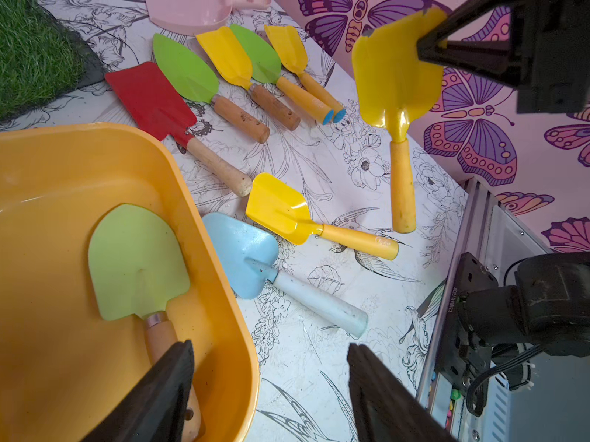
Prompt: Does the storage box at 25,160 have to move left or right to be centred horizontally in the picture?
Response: Right

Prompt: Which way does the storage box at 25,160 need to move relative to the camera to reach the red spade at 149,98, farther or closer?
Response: Farther

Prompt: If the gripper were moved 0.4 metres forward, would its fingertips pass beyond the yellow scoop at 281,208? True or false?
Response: True

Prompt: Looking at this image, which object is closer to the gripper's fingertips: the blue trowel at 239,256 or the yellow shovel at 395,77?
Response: The blue trowel

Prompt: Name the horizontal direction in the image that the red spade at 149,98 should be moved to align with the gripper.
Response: Right

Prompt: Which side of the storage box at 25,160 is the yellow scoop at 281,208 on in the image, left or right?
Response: Right

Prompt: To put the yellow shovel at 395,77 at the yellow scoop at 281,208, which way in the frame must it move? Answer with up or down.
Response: Down

